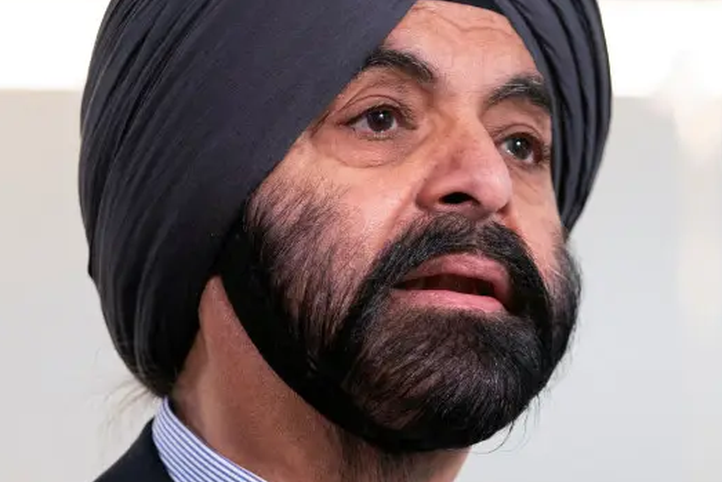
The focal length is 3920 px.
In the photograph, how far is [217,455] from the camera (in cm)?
310

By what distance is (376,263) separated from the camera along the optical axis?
9.65 feet

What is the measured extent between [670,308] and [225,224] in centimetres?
252

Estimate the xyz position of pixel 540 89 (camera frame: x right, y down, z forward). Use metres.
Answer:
(0.15, -0.12, 3.19)

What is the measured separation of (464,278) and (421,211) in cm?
6

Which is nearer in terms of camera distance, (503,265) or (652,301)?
(503,265)

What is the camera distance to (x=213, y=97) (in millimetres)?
3050

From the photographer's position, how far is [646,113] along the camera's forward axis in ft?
18.4

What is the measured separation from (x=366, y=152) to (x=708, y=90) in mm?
2629

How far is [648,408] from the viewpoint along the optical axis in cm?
552

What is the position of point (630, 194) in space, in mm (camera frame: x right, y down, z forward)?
(382, -67, 5569)

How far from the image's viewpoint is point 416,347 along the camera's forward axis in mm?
2897

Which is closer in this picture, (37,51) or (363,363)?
(363,363)

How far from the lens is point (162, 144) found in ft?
10.2

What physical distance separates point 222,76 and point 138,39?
0.59ft

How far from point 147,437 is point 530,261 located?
1.41ft

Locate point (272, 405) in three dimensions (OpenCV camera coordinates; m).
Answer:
(-0.07, 0.13, 3.05)

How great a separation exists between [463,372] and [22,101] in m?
2.72

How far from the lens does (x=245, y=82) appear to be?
3.03 metres

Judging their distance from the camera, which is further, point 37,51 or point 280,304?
point 37,51

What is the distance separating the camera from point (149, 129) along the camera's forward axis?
3.12 m
